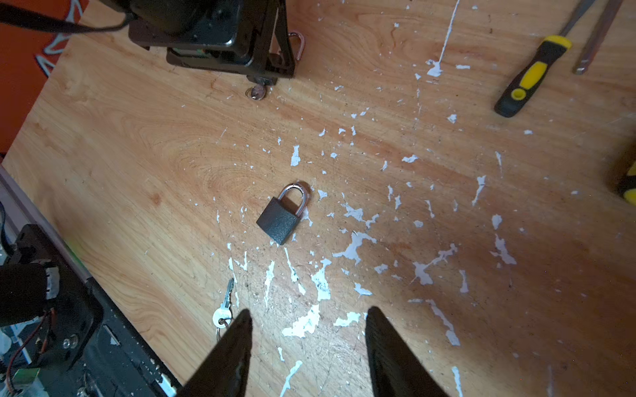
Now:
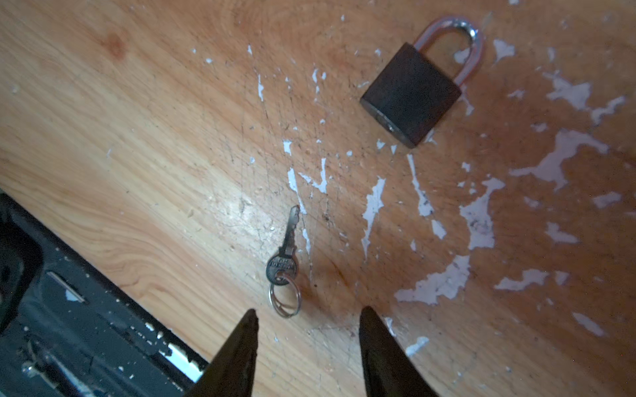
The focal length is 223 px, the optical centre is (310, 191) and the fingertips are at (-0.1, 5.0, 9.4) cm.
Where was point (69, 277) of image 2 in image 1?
[114, 328]
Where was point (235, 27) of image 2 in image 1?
[208, 188]
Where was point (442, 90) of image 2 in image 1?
[288, 218]
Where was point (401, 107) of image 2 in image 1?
[271, 227]
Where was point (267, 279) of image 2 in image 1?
[215, 324]
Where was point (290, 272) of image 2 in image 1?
[227, 319]
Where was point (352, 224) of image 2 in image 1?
[259, 288]
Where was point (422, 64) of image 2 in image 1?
[279, 206]
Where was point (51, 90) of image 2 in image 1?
[125, 221]
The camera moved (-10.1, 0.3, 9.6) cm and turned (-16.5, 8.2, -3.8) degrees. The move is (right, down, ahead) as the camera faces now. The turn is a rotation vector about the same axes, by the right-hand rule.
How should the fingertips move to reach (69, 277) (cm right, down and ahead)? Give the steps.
In image 1: (114, 328)
Lens distortion: small, but non-square pixels can throw off triangulation
Depth: about 14.7 cm
Right of the camera: about -15.9 cm
Down from the camera: about 5.3 cm
From the fingertips = (right, down, depth) - fingertips = (-15.9, 5.3, 14.7) - (-0.1, 5.0, 9.4) = (-15.8, 0.3, 5.3) cm
If I closed now, would that point be between the fingertips? no
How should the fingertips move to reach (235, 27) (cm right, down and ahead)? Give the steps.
In image 1: (208, 188)
Lens distortion: small, but non-square pixels can throw off triangulation
Depth: about 11.6 cm
Right of the camera: about -3.9 cm
Down from the camera: about -8.0 cm
From the fingertips = (right, down, depth) - fingertips = (-3.9, -8.0, 11.6) - (-0.1, 5.0, 9.4) = (-3.8, -13.0, 2.2) cm
If I closed now, would that point be between the fingertips? no
